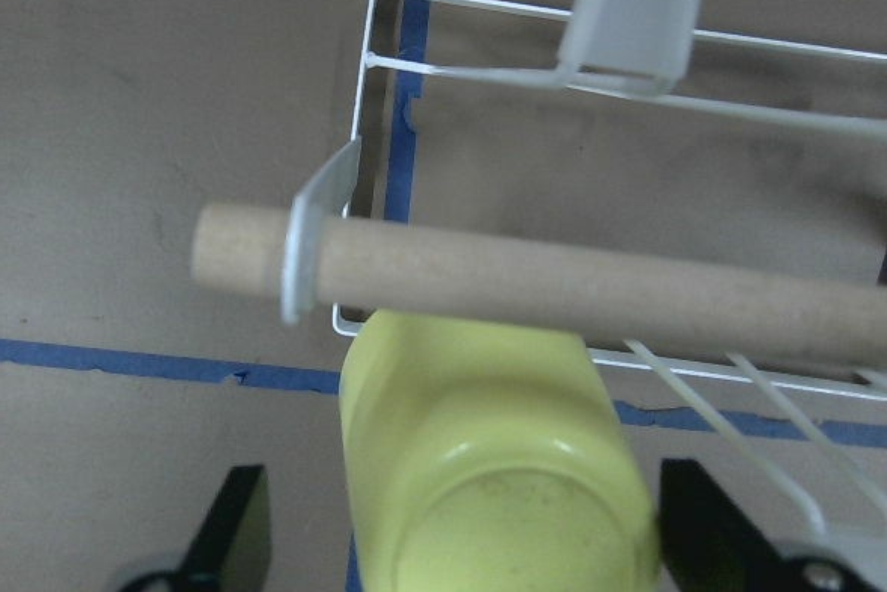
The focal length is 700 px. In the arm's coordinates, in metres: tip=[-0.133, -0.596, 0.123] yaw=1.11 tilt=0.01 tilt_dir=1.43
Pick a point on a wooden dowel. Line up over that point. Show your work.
Wooden dowel: pixel (708, 309)
Going straight down, the gripper lands at: (459, 482)
Offset right in the picture ≈ 0.034 m
Offset up in the picture ≈ 0.050 m
Picture right, in the arm's axes = (cos(yaw), sin(yaw)) = (cos(1.11), sin(1.11)) = (0.445, 0.896)
Picture up, in the arm's axes = (-sin(yaw), cos(yaw)) = (-0.896, 0.445)
Move = offset right · picture right + offset up · picture up = 0.034 · (0.445, 0.896) + 0.050 · (-0.896, 0.445) = (-0.030, 0.053) m
Target = tip + move = (-0.133, -0.596) + (-0.030, 0.053) = (-0.163, -0.543) m
Length of the move = √((-0.030)² + 0.053²) = 0.061 m
Lined up before moving (within 0.02 m)? 0.061 ≥ 0.02, so no
